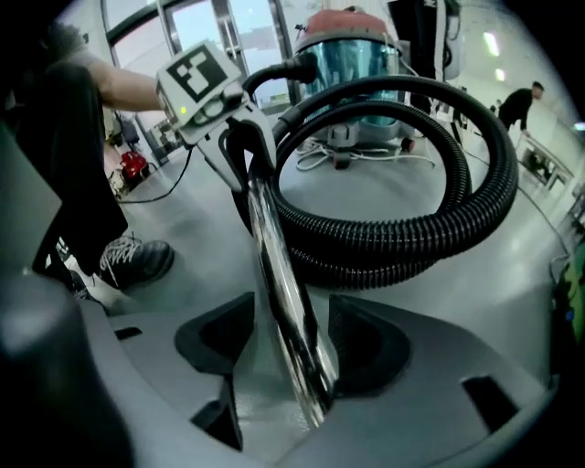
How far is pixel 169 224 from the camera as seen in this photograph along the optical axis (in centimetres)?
36.9

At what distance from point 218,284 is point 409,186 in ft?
1.468

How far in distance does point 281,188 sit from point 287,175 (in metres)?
0.061

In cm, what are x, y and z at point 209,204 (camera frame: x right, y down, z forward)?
(-23.1, -7.4, 37.3)

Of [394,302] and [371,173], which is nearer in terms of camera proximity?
[394,302]

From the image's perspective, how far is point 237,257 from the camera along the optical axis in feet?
0.756

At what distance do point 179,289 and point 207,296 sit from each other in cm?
7.7

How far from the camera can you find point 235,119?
15.8 centimetres

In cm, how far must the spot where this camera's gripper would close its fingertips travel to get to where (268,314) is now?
7.9

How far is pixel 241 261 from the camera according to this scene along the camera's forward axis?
222mm

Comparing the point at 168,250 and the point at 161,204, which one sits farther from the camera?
the point at 161,204

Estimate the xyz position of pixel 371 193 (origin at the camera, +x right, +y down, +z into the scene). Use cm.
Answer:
(17.7, -7.7, 26.3)

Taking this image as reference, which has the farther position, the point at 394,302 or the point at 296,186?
the point at 296,186

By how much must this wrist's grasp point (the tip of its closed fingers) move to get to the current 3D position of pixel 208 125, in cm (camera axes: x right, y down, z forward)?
(-9.7, -18.9, 3.5)

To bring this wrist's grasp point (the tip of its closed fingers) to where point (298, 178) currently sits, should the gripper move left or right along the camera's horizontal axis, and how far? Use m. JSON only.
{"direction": "right", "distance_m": 0.034}

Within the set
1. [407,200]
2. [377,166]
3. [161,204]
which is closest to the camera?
[407,200]

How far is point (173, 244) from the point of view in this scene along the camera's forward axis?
298 millimetres

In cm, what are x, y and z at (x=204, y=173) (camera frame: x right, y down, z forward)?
(-40.6, -27.2, 58.3)

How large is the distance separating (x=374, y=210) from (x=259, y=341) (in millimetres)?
276

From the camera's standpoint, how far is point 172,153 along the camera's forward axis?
171.4 centimetres

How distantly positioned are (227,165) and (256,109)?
0.337 feet

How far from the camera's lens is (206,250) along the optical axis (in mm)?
256

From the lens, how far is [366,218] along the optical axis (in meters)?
0.226

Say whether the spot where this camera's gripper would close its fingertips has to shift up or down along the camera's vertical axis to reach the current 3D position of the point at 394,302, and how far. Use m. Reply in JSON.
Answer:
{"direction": "down", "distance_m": 0.036}

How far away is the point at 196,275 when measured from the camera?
0.726 ft

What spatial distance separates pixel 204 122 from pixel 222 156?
0.180 feet

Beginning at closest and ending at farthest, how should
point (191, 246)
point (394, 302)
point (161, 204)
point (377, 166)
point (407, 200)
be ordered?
point (394, 302) → point (407, 200) → point (191, 246) → point (377, 166) → point (161, 204)
